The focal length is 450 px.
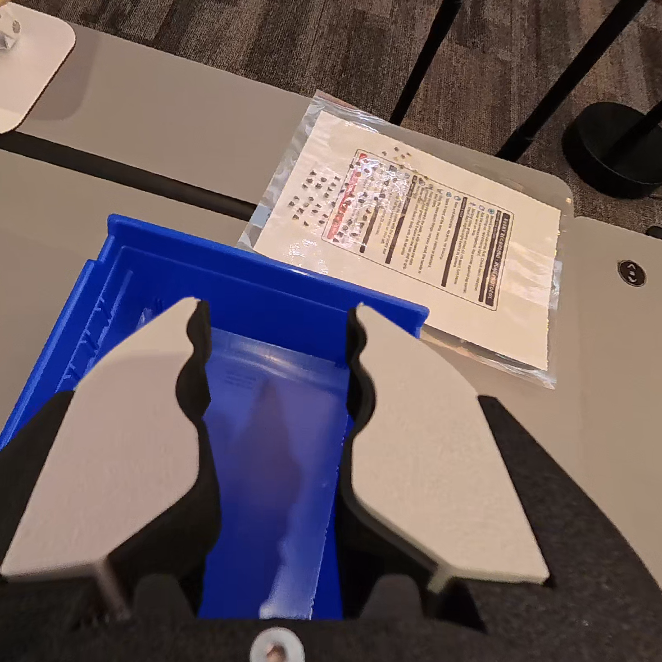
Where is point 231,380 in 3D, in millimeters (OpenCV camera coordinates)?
(-82, 40, 351)

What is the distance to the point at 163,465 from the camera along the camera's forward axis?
0.072 meters

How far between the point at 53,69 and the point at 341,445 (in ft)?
1.472

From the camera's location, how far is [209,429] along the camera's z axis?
0.331 meters

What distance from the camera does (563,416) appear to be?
43.0cm

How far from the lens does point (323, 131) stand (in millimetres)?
485

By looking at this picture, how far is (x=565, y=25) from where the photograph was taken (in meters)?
2.066

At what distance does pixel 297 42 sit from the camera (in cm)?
162.4

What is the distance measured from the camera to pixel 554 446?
41.2 centimetres

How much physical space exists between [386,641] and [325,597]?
293mm

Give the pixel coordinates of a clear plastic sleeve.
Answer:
(412,236)

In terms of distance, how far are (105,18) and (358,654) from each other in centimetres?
191.7

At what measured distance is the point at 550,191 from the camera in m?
0.535

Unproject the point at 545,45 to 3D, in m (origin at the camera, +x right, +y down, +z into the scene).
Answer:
(0.832, -1.139, 1.969)
